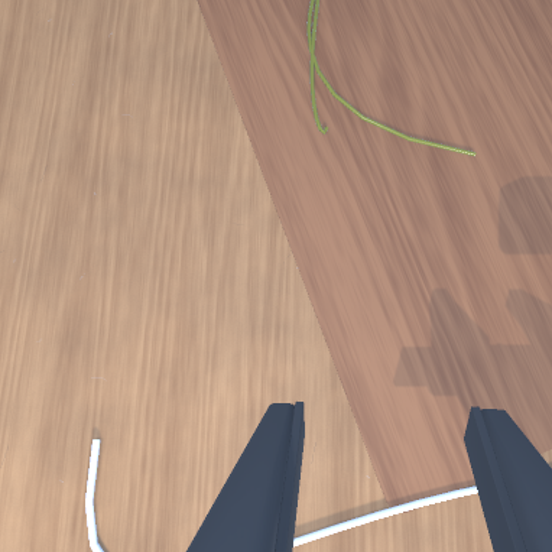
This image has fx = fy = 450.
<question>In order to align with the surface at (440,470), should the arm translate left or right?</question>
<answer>Right.</answer>
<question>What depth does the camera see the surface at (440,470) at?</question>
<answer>Approximately 0.298 metres.</answer>
